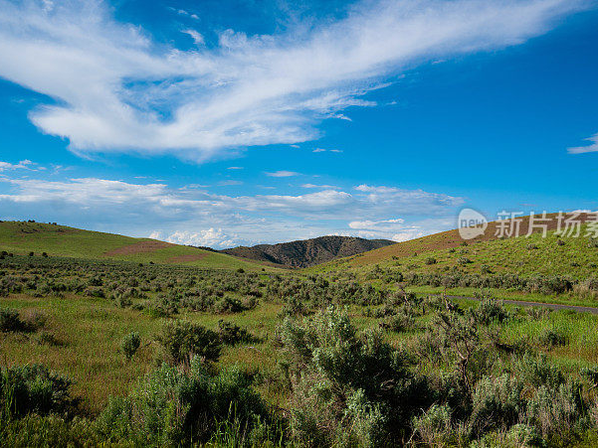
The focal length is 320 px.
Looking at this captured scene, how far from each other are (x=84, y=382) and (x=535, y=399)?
8.73 m

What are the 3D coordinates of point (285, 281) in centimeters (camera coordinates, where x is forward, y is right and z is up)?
(3723, -179, -687)

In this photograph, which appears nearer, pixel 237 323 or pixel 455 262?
pixel 237 323

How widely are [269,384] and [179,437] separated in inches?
111

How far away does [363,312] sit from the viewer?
1750cm

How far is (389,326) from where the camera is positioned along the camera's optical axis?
43.4ft

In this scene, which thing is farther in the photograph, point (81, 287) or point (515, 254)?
point (515, 254)

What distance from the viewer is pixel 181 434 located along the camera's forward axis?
425cm

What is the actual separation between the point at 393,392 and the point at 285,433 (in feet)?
5.86

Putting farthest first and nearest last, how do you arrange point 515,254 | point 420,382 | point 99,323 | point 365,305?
point 515,254
point 365,305
point 99,323
point 420,382

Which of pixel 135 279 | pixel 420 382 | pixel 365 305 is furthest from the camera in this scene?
pixel 135 279

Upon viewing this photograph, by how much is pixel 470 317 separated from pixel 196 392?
21.5 feet

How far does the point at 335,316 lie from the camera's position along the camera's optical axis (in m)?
5.14

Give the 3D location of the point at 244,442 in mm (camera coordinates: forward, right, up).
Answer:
(4217, -752, -2953)

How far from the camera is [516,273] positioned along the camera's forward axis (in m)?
38.1

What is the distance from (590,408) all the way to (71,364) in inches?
424

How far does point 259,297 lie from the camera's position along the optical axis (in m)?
26.6

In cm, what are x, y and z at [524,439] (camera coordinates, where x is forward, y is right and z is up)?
(409, 277, -267)

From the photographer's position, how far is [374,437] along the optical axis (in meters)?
4.07

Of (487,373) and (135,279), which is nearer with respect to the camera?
(487,373)

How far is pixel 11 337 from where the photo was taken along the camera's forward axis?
9.57 meters

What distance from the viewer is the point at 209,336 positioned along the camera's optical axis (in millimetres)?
9181

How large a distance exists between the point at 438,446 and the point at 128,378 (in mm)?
6488
